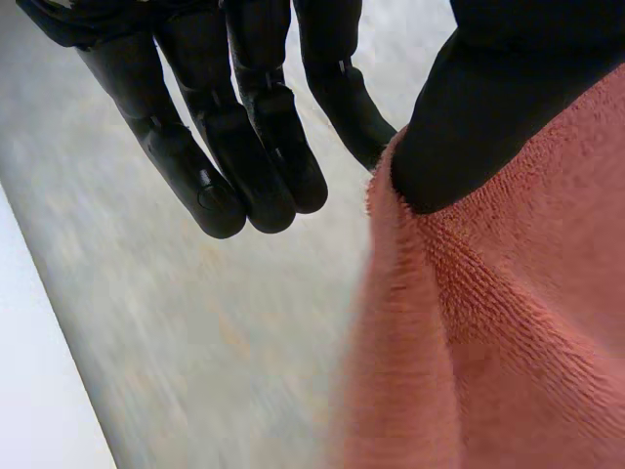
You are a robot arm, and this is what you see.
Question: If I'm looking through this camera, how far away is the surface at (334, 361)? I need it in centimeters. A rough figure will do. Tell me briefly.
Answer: That's 52 cm.

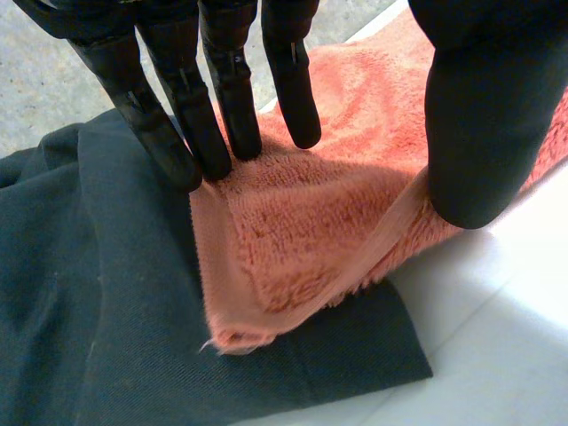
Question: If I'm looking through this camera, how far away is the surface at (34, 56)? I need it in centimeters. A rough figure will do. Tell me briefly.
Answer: That's 48 cm.

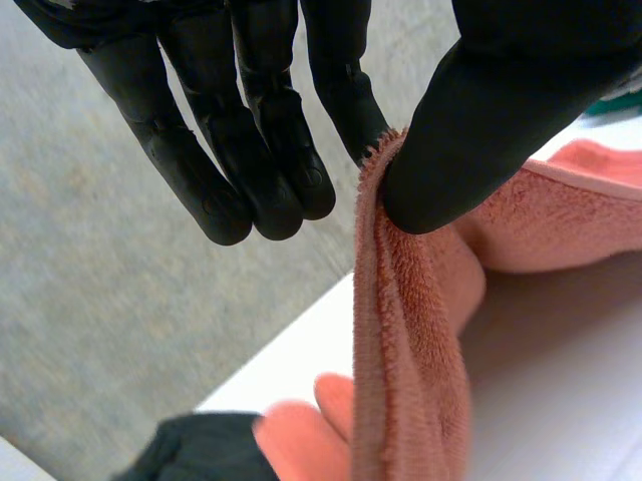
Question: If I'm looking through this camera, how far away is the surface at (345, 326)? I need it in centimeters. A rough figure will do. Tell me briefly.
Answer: That's 65 cm.

